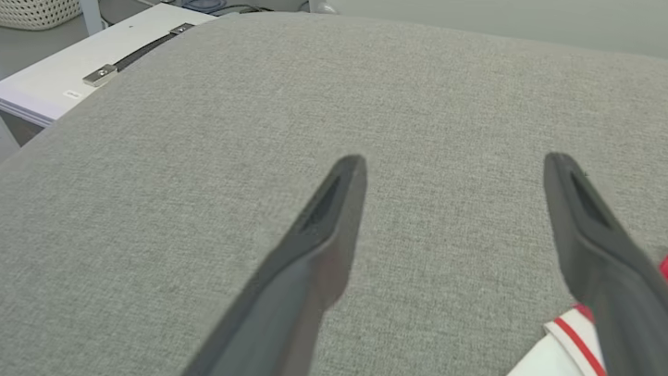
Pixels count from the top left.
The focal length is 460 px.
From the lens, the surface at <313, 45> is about 386 mm away.
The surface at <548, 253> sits 212 mm from the camera.
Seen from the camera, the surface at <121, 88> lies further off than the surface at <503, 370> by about 197 mm.
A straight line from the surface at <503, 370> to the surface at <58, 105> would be 700 mm long.
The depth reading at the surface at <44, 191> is 295 mm.
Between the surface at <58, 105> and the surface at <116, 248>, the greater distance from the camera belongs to the surface at <58, 105>.
